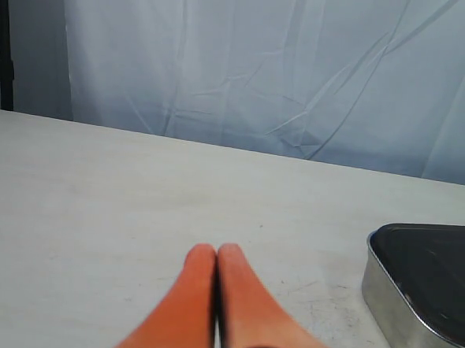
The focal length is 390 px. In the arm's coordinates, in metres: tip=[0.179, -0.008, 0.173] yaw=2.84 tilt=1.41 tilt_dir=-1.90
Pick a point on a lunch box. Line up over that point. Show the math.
Lunch box: pixel (401, 314)
Spot straight below the gripper: below the picture
Error right in the picture ≈ 0.184 m
Error up in the picture ≈ 0.135 m
Picture right, in the arm's axes = (cos(yaw), sin(yaw)) = (cos(2.84), sin(2.84)) = (-0.955, 0.297)
Picture up, in the arm's axes = (-sin(yaw), cos(yaw)) = (-0.297, -0.955)
Move = error right × picture right + error up × picture up = 0.184 × (-0.955, 0.297) + 0.135 × (-0.297, -0.955) = (-0.216, -0.074) m
Target = tip + move = (0.179, -0.008) + (-0.216, -0.074) = (-0.037, -0.082) m
Length of the move = √((-0.216)² + (-0.074)²) = 0.228 m
Lined up before moving (within 0.02 m)? 0.228 ≥ 0.02, so no
